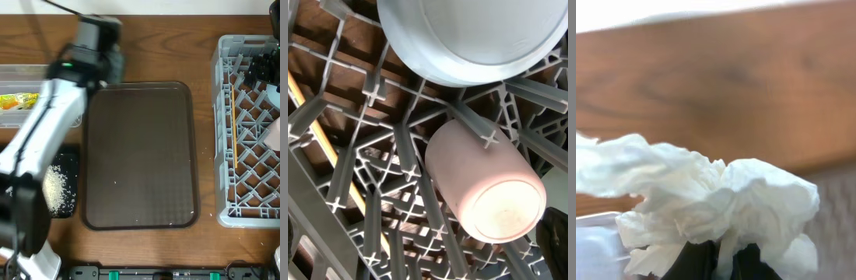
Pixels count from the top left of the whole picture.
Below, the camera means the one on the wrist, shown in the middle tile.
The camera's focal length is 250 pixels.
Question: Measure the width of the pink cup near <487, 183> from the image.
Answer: 5.9 centimeters

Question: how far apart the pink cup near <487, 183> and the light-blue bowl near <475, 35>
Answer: 8.3 centimeters

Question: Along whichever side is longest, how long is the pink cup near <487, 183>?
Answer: 10.0 centimeters

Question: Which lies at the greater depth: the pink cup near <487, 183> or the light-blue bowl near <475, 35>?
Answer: The pink cup

